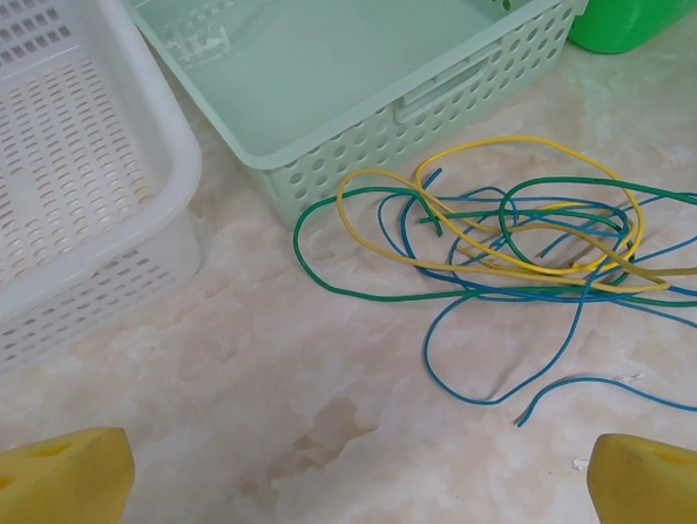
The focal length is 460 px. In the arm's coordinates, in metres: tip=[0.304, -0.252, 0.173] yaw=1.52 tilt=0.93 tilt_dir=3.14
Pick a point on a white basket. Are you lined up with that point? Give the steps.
White basket: pixel (96, 165)
Spot straight below the gripper: (379, 496)
Gap right in the image ≈ -0.207 m
Gap up in the image ≈ 0.225 m
Image right, in the arm's axes = (cos(yaw), sin(yaw)) = (cos(1.52), sin(1.52)) = (0.051, 0.999)
Image up, in the arm's axes = (-sin(yaw), cos(yaw)) = (-0.999, 0.051)
Move = gap right * image right + gap up * image up = -0.207 * (0.051, 0.999) + 0.225 * (-0.999, 0.051) = (-0.235, -0.195) m
New position = tip + move = (0.304, -0.252) + (-0.235, -0.195) = (0.069, -0.447) m
Distance to move = sqrt((-0.235)^2 + (-0.195)^2) = 0.305 m
Lined up (within 0.02 m)? 0.305 >= 0.02, so no
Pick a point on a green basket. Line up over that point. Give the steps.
Green basket: pixel (615, 26)
Spot straight below the gripper: (379, 496)
Gap right in the image ≈ 0.170 m
Gap up in the image ≈ 0.293 m
Image right, in the arm's axes = (cos(yaw), sin(yaw)) = (cos(1.52), sin(1.52)) = (0.051, 0.999)
Image up, in the arm's axes = (-sin(yaw), cos(yaw)) = (-0.999, 0.051)
Move = gap right * image right + gap up * image up = 0.170 * (0.051, 0.999) + 0.293 * (-0.999, 0.051) = (-0.284, 0.185) m
New position = tip + move = (0.304, -0.252) + (-0.284, 0.185) = (0.020, -0.067) m
Distance to move = sqrt((-0.284)^2 + 0.185^2) = 0.339 m
Lined up before moving (within 0.02 m)? 0.339 >= 0.02, so no
